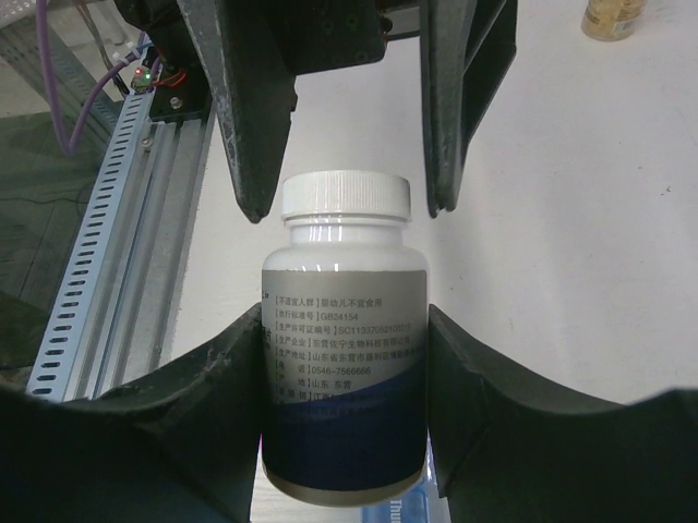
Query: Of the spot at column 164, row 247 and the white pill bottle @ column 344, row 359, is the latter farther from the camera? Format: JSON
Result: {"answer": false}
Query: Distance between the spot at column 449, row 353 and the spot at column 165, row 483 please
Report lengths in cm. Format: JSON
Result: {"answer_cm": 6.7}
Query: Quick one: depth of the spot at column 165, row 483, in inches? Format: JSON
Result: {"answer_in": 2.5}
